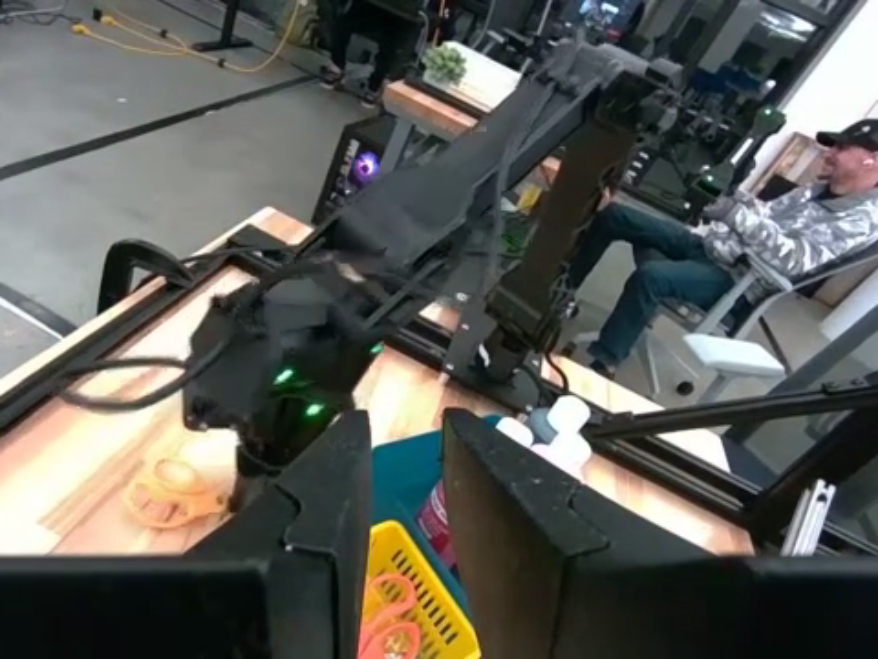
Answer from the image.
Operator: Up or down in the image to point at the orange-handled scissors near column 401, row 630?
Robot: down
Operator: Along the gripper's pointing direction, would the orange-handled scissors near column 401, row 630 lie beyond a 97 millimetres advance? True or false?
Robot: true
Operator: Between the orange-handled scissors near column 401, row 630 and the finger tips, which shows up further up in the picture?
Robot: the finger tips
